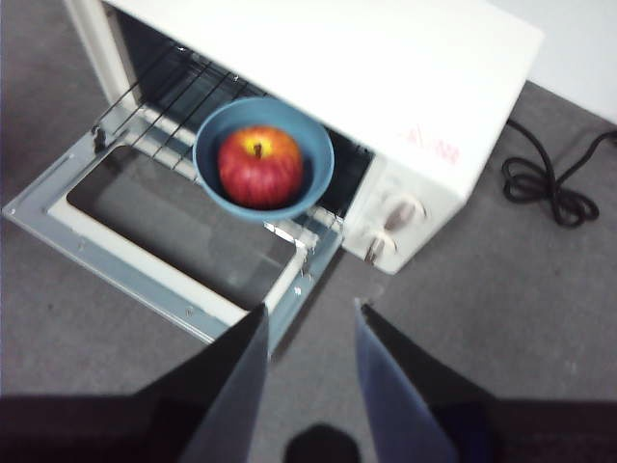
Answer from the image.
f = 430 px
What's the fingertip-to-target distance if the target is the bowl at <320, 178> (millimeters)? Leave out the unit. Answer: 250
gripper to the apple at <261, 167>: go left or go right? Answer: left
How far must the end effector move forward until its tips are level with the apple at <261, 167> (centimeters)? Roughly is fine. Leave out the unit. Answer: 23
